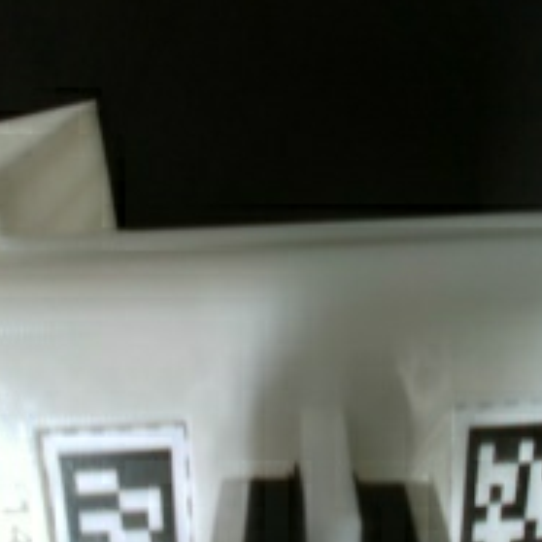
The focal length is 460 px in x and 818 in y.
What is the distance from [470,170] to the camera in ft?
0.41

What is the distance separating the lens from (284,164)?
129 millimetres

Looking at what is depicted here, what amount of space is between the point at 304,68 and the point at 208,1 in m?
0.03

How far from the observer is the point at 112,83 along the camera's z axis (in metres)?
0.13

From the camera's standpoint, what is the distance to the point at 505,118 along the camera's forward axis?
0.12m

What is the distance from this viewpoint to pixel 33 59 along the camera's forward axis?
0.13m

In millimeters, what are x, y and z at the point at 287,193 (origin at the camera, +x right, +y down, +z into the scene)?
(5, -12, 131)

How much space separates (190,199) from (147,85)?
21mm

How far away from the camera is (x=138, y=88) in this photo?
0.13m

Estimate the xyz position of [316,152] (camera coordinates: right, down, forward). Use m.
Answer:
(0.013, -0.019, 0.128)

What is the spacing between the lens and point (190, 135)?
0.13 meters

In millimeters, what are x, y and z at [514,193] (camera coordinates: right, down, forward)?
(68, -12, 125)

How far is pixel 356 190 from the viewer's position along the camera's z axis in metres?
0.13

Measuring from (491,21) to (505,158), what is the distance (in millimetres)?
21

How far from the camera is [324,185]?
0.13 metres
